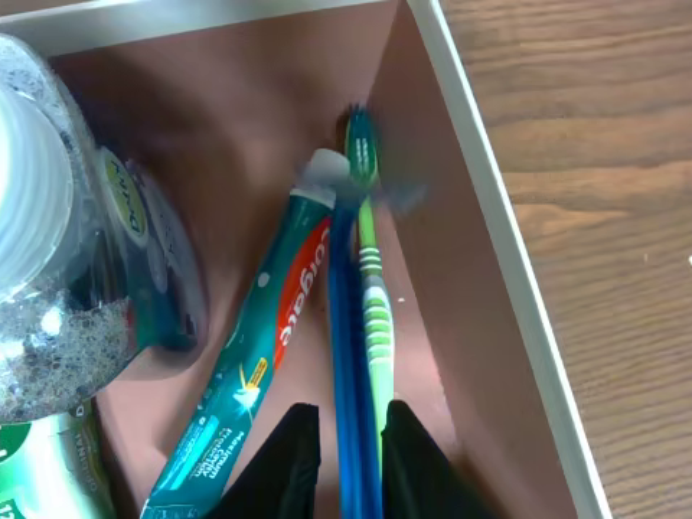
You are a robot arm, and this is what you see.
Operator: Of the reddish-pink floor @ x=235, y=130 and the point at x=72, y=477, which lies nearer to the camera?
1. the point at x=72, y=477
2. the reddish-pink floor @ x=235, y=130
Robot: 1. the point at x=72, y=477
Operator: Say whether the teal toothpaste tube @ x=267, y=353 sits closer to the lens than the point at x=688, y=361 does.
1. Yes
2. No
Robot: 1. Yes
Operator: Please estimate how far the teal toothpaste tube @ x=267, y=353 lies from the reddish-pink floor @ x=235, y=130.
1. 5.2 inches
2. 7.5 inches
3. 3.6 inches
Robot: 3. 3.6 inches
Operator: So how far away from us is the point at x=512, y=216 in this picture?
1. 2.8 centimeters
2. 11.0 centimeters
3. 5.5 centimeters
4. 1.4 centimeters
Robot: 2. 11.0 centimeters
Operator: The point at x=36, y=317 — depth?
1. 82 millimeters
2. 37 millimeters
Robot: 1. 82 millimeters
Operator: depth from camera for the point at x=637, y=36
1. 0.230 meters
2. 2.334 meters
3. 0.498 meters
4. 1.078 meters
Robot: 1. 0.230 meters
